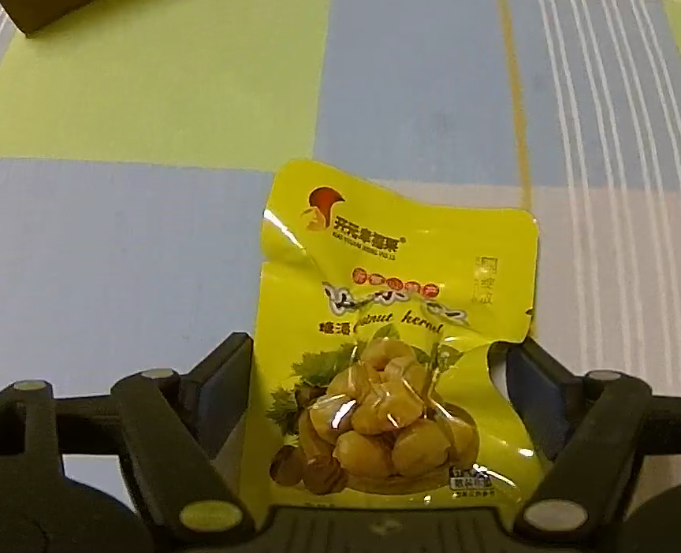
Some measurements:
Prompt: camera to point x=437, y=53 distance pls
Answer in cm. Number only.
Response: 20.8

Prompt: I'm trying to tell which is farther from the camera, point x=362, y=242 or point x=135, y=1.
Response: point x=135, y=1

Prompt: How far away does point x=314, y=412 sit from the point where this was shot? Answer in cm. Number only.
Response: 14.8

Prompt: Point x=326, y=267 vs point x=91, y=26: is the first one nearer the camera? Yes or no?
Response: yes

